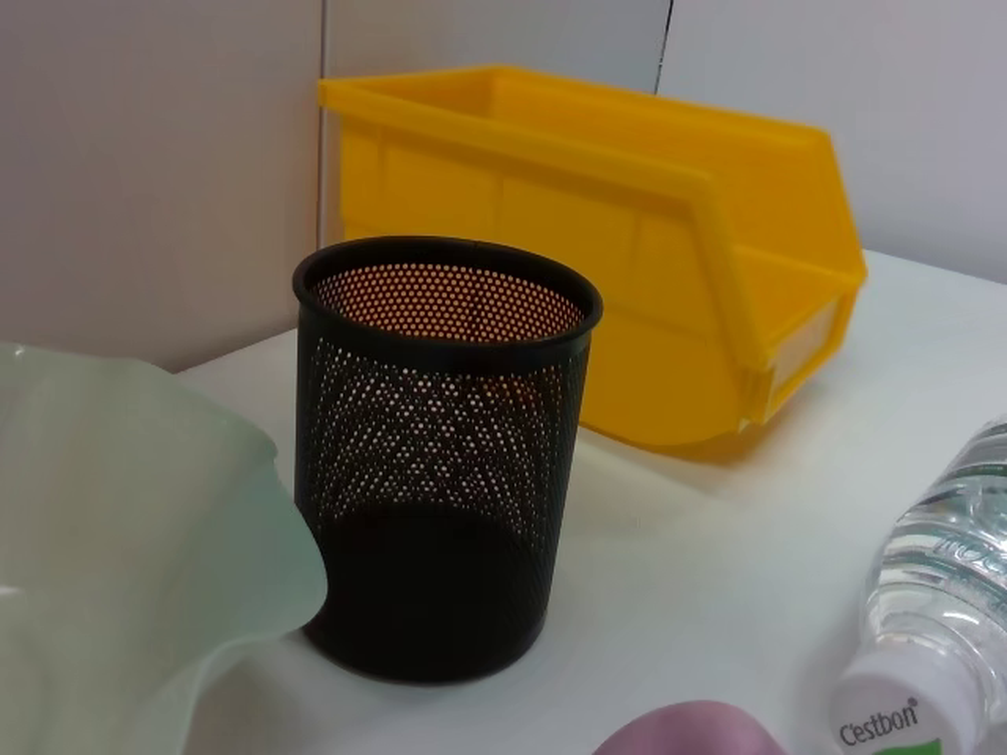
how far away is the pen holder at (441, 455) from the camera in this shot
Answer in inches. 9.4 in
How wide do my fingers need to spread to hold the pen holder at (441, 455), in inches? 3.0 in
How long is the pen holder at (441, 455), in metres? 0.130 m
